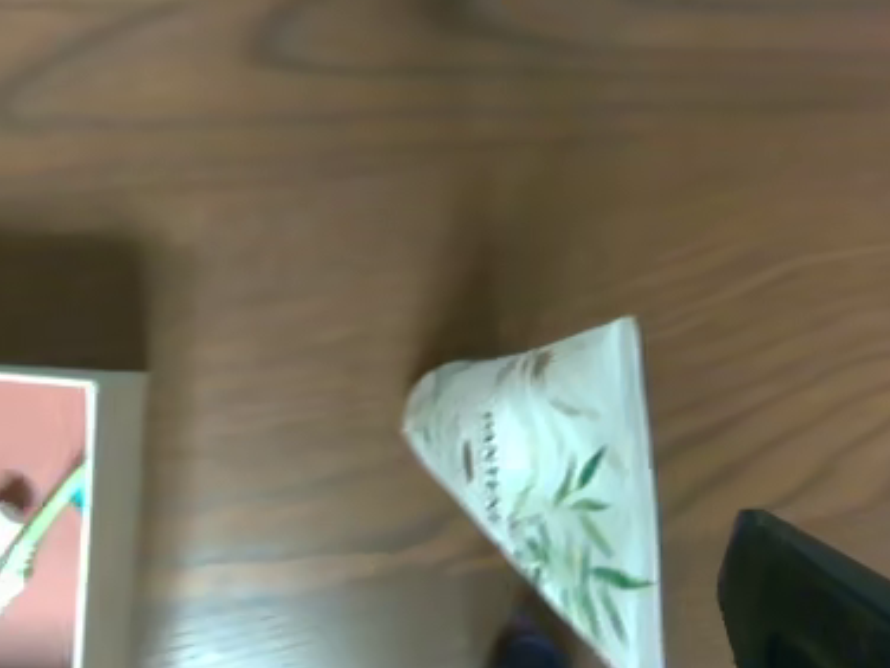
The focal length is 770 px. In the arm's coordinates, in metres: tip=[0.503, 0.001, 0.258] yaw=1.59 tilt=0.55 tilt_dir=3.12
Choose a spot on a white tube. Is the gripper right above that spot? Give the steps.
White tube: at (555, 474)
Going straight down, the gripper lands at: (325, 432)
Offset right in the image ≈ 0.054 m
Offset up in the image ≈ 0.001 m
Image right, in the arm's axes = (cos(yaw), sin(yaw)) = (cos(1.59), sin(1.59)) = (-0.019, 1.000)
Image up, in the arm's axes = (-sin(yaw), cos(yaw)) = (-1.000, -0.019)
Move = offset right × image right + offset up × image up = 0.054 × (-0.019, 1.000) + 0.001 × (-1.000, -0.019) = (-0.002, 0.054) m
Goal = tip + move = (0.503, 0.001) + (-0.002, 0.054) = (0.501, 0.055) m
Distance to move = √((-0.002)² + 0.054²) = 0.054 m
Lined up (within 0.02 m)? 0.054 ≥ 0.02, so no
